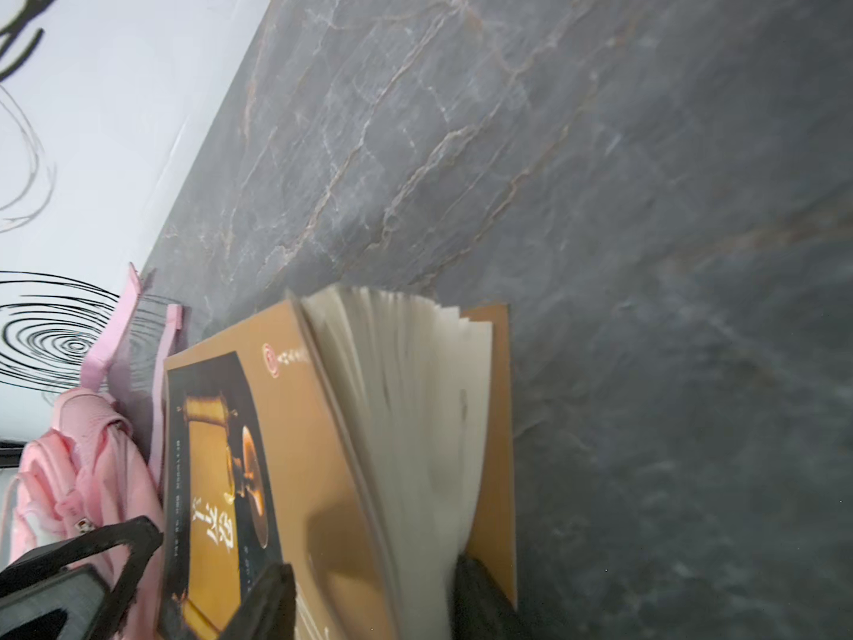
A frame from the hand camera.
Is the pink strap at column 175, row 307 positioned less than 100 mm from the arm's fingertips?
nope
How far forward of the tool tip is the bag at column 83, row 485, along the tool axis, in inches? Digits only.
6.1
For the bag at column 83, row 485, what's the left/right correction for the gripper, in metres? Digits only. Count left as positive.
+0.202
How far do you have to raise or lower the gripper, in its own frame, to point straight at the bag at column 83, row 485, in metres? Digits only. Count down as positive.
+0.120
